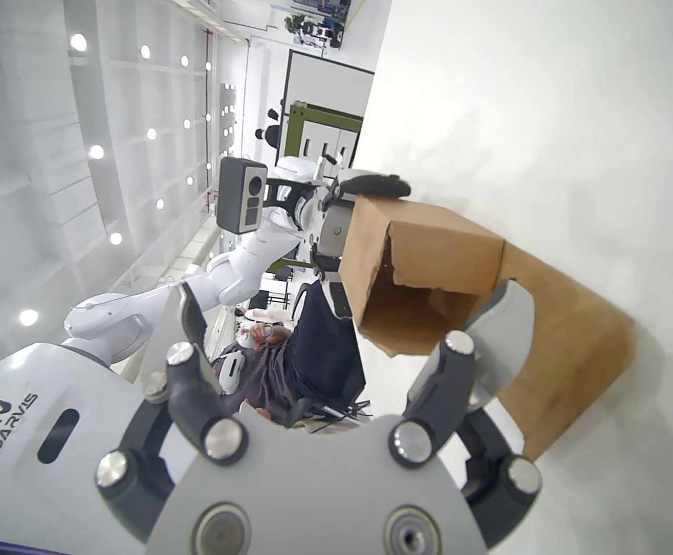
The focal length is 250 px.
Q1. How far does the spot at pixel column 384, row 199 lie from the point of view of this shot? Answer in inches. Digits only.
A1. 8

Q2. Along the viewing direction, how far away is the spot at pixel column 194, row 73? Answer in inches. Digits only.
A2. 233

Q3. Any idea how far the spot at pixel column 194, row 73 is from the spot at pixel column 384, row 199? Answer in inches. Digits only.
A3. 318

